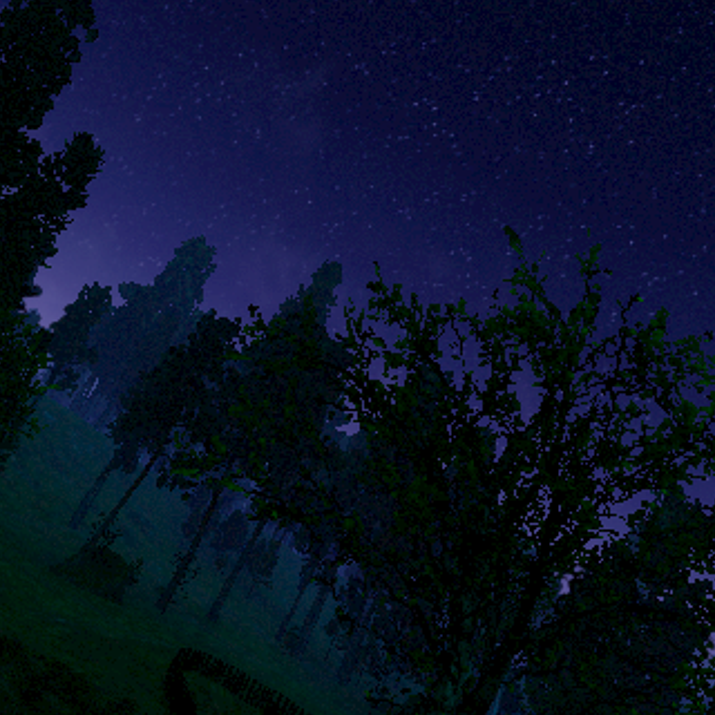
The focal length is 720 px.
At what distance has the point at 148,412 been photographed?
81.7m

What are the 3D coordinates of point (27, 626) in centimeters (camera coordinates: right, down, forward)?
(-1759, 1346, 4137)

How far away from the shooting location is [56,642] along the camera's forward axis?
1604 inches

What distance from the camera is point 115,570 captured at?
7061 centimetres

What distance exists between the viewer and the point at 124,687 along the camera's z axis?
37.8 m

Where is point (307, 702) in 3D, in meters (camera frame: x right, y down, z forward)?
(-4.86, 30.32, 74.00)

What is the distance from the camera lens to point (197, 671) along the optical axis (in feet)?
153

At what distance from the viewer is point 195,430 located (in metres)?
80.7

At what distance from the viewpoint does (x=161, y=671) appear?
42894 millimetres

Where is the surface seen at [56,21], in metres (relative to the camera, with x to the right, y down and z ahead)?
(-28.87, -32.43, 62.67)

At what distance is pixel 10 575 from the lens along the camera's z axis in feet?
170

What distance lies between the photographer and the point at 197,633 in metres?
78.3
